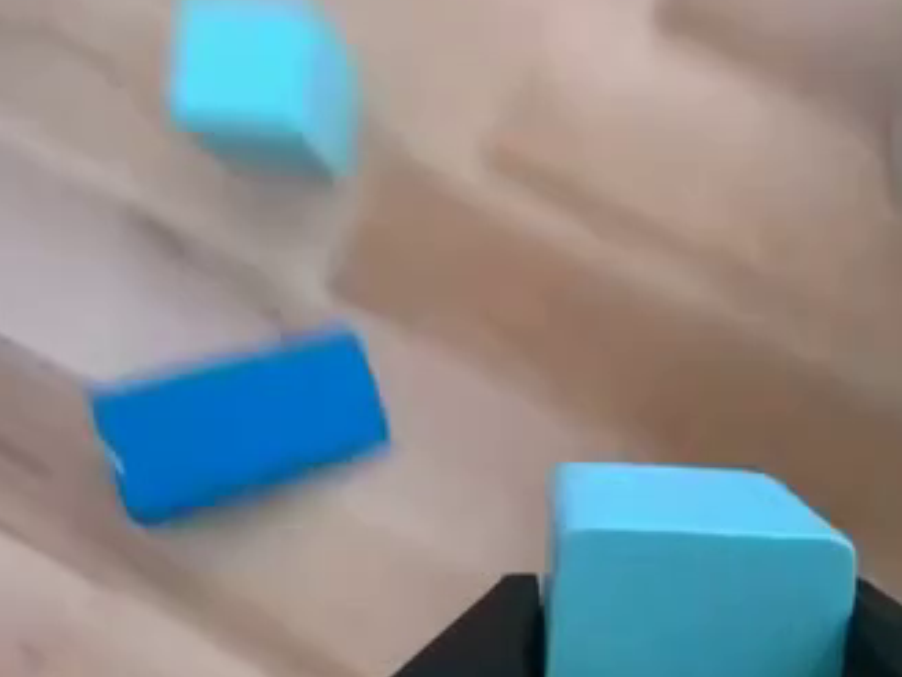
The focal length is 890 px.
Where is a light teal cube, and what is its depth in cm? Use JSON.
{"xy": [705, 573], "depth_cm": 8.6}
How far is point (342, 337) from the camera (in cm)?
21.9
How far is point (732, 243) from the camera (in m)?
0.217
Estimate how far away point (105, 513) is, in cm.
22.3
